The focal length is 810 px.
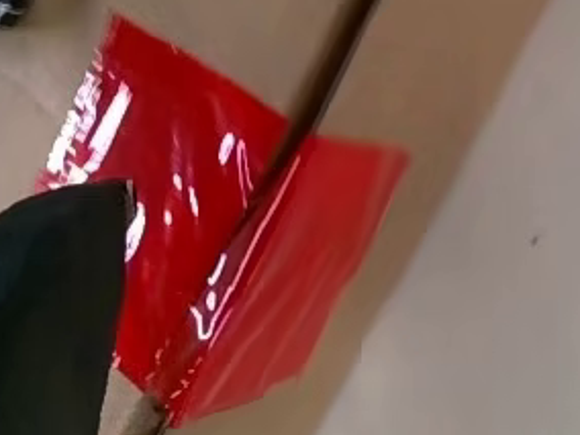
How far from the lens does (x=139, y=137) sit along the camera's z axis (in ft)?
0.43

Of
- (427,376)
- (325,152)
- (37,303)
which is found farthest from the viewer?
(427,376)

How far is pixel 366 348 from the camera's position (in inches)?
6.86

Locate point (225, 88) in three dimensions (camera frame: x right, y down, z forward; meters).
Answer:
(-0.010, -0.020, 0.120)

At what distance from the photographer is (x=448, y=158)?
0.496 feet

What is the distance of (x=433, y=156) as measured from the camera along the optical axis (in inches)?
5.74

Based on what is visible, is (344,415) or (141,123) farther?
(344,415)

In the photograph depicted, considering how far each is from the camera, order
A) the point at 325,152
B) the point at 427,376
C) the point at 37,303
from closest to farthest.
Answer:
the point at 37,303, the point at 325,152, the point at 427,376

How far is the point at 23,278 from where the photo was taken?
0.07 m

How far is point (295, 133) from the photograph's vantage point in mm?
114

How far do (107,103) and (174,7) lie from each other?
0.066 feet

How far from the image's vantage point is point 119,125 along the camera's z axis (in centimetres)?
13.3

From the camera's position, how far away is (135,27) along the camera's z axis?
133 mm

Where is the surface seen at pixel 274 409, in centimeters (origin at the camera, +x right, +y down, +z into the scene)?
(-0.3, 3.5, 15.5)

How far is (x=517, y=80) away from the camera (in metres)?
0.15

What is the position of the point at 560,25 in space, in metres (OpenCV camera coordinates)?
(0.052, -0.037, 0.149)

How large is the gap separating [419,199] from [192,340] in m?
0.05

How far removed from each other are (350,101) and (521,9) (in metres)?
0.05

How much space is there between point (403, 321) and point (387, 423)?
2.2 cm

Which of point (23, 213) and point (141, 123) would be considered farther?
point (141, 123)

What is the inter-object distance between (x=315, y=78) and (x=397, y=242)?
52 millimetres

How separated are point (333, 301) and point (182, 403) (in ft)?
0.12

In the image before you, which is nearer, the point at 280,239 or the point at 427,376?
the point at 280,239
